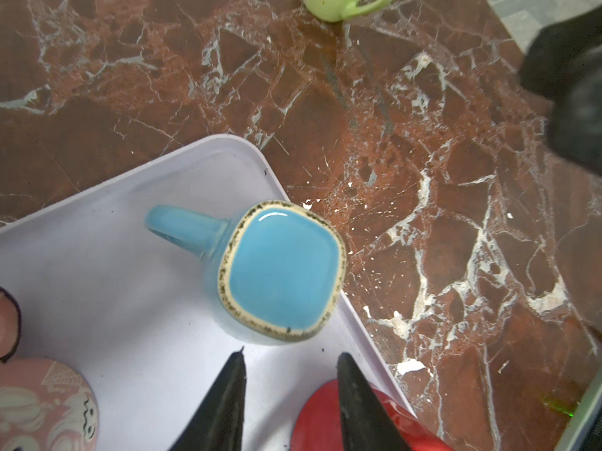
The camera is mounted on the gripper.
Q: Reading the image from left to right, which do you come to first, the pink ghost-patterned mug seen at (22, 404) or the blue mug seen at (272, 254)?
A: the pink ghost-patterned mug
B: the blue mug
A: A: the pink ghost-patterned mug
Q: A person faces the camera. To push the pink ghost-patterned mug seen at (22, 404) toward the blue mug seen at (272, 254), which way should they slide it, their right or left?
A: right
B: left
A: B: left
